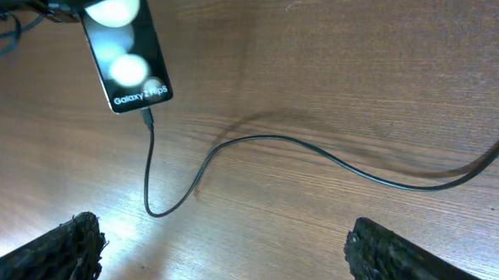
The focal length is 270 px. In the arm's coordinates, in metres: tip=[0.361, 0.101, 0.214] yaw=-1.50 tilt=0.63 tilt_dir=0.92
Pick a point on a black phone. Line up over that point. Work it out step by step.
Black phone: at (115, 19)
Going straight down, the gripper lands at: (329, 158)
Offset right in the picture ≈ -0.180 m
Offset up in the picture ≈ 0.136 m
Picture right, in the arm's axes = (cos(yaw), sin(yaw)) = (cos(-1.50), sin(-1.50)) = (0.071, -0.997)
Picture up, in the arm's axes = (-sin(yaw), cos(yaw)) = (0.997, 0.071)
Move = offset right × picture right + offset up × picture up = -0.180 × (0.071, -0.997) + 0.136 × (0.997, 0.071) = (0.123, 0.189) m
New position = tip + move = (0.361, 0.101) + (0.123, 0.189) = (0.484, 0.290) m
Length of the move = √(0.123² + 0.189²) = 0.225 m
Lined up already (within 0.02 m)? 0.225 ≥ 0.02, so no
